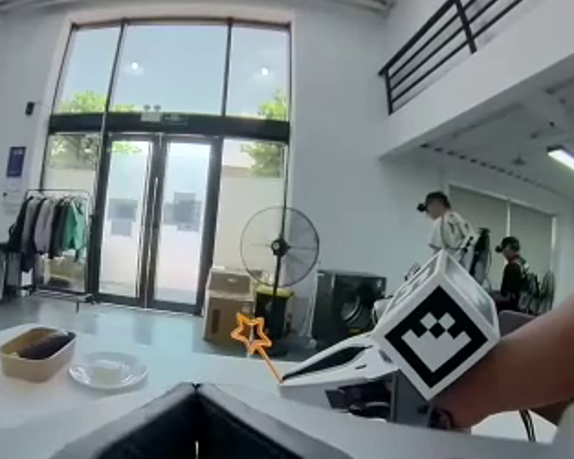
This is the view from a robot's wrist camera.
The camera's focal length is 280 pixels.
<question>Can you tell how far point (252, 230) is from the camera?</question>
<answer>From where the picture was taken, point (252, 230) is about 3.47 m away.</answer>
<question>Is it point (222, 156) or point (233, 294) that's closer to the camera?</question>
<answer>Of point (222, 156) and point (233, 294), the shallower in depth is point (233, 294).</answer>
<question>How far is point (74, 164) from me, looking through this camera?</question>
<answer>From the lens, point (74, 164) is about 3.27 m away.</answer>
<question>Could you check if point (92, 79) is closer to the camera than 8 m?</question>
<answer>Yep.</answer>
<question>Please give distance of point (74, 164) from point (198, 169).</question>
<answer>Straight-line distance, point (74, 164) to point (198, 169): 1.94 m.</answer>
